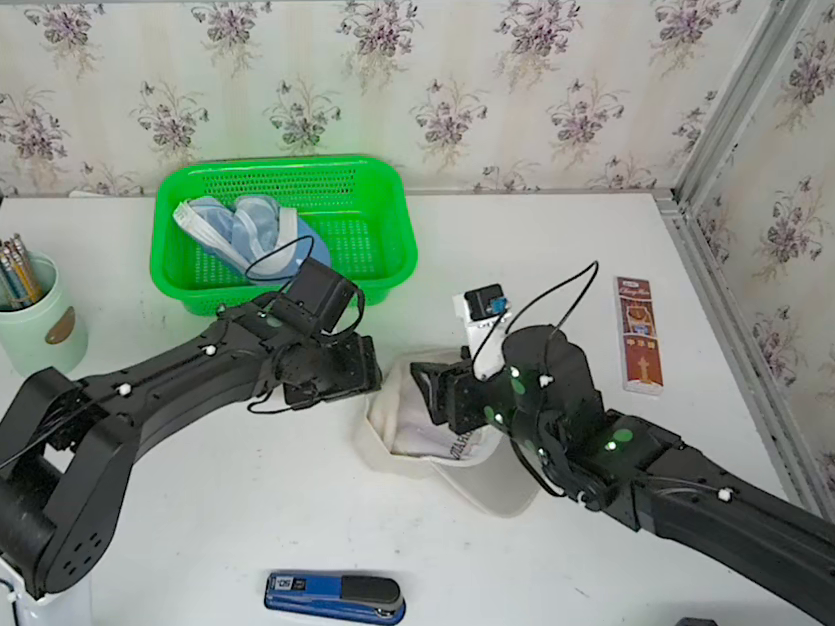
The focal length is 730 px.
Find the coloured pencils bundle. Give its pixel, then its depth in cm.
(18, 276), 92.2 cm
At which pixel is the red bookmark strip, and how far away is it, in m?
(640, 352), 1.022 m
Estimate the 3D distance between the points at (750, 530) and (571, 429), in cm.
14.9
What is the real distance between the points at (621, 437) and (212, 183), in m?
0.736
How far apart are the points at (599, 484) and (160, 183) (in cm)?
76.6
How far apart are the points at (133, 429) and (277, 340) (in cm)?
18.6
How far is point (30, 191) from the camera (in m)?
1.245
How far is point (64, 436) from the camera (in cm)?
53.0
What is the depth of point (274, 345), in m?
0.645
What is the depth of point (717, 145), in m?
1.178
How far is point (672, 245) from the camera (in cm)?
117.2
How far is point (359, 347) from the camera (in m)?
0.816
